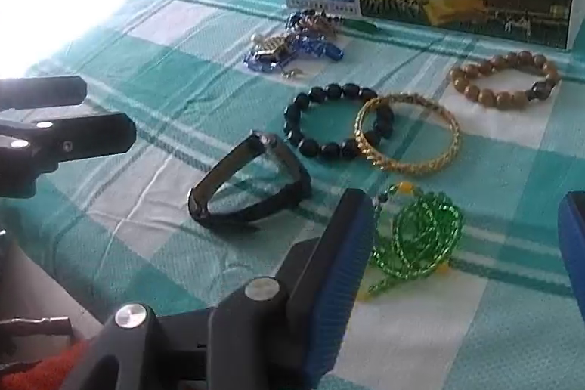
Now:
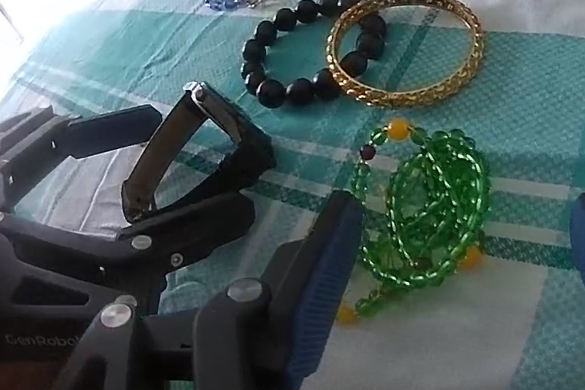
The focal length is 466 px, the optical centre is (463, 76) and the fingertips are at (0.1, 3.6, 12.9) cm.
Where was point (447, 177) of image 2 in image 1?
[435, 218]
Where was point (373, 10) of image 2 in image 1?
[386, 103]
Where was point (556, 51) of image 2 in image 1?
[507, 153]
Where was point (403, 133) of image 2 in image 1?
[408, 189]
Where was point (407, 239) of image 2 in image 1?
[405, 253]
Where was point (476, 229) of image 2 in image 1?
[448, 252]
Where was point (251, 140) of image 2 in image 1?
[302, 179]
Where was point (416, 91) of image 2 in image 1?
[415, 164]
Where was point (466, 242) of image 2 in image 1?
[440, 260]
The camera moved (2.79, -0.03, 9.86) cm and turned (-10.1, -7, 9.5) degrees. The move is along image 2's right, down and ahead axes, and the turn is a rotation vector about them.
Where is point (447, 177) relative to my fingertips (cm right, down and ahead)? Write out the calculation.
Match in image 1: (435, 218)
Lens distortion: small
Without the rotation = (435, 218) rotated by (10.1, 7, -9.5) degrees = (508, 130)
Shift in x = 508 - 447 = 61 px
Pixels from centre = 508 - 463 = 45 px
Depth = (focal length * move right - pixels from centre * move ahead) / shift = (466 * 2.79 - 45 * 9.86) / 61 = (1300.14 - 443.7) / 61 = 856.44 / 61 = 14.0 cm
Right of the camera = (x - centre x) * depth / focal length = (447 - 463) * 14.0 / 466 = -0.5 cm
Down from the camera = (y - centre y) * depth / focal length = (177 - 76) * 14.0 / 466 = 3.0 cm
Offset = (right, down, depth) - fingertips = (-0.5, 3.0, 14.0) - (0.1, 3.6, 12.9) = (-0.6, -0.6, 1.1) cm
Between the fingers? maybe
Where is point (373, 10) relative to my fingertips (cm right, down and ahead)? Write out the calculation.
Match in image 1: (386, 103)
Lens distortion: small
Without the rotation = (386, 103) rotated by (10.1, 7, -9.5) degrees = (442, 29)
Shift in x = 442 - 373 = 69 px
Pixels from centre = 442 - 463 = -21 px
Depth = (focal length * move right - pixels from centre * move ahead) / shift = (466 * 2.79 - (-21) * 9.86) / 69 = (1300.14 - (-207.06)) / 69 = 1507.2 / 69 = 21.8 cm
Right of the camera = (x - centre x) * depth / focal length = (373 - 463) * 21.8 / 466 = -4.2 cm
Down from the camera = (y - centre y) * depth / focal length = (10 - 76) * 21.8 / 466 = -3.1 cm
Offset = (right, down, depth) - fingertips = (-4.2, -3.1, 21.8) - (0.1, 3.6, 12.9) = (-4.3, -6.7, 8.9) cm
Between the fingers? no
